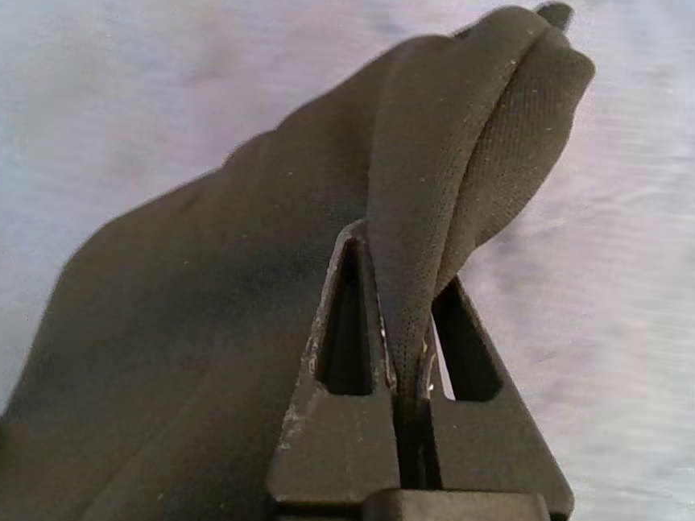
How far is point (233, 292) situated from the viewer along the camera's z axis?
18.3 cm

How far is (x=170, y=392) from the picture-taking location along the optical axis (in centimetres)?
17.8

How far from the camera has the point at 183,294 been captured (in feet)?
0.611

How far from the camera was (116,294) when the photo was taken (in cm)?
19.0
